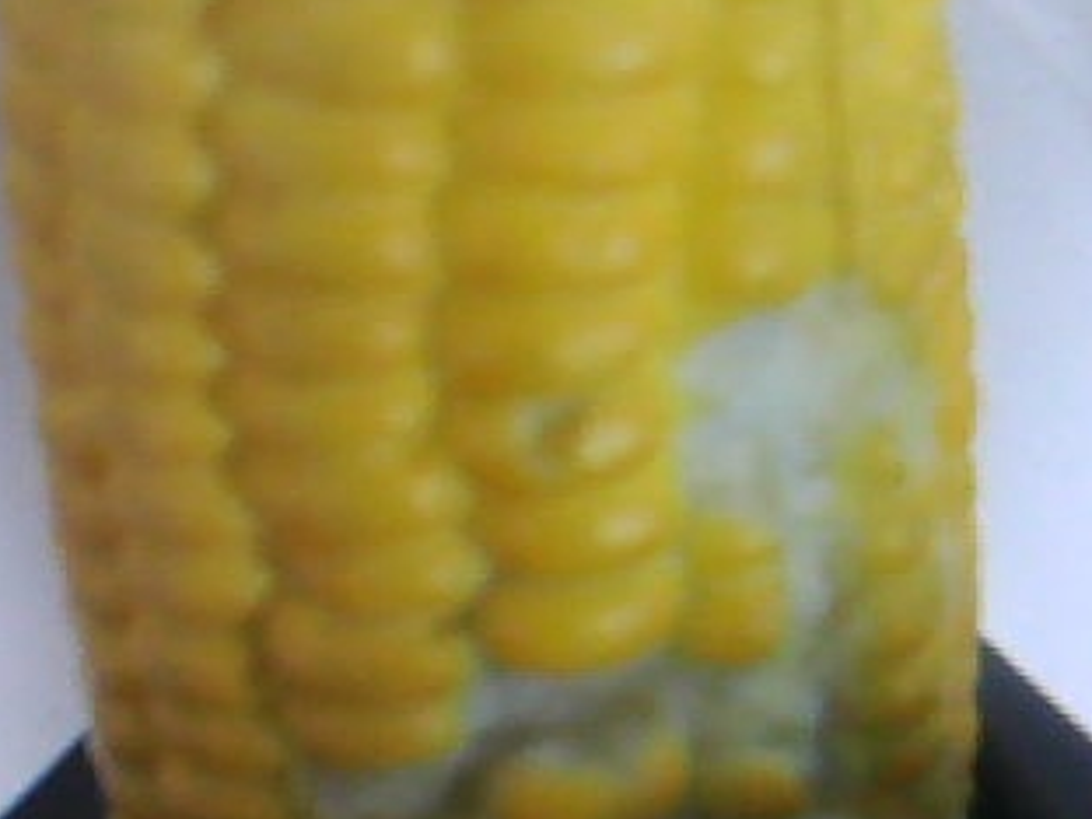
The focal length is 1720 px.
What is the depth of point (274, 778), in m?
0.080
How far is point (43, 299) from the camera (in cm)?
8.5
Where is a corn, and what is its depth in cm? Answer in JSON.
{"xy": [470, 71], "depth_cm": 7.4}
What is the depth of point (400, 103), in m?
0.074
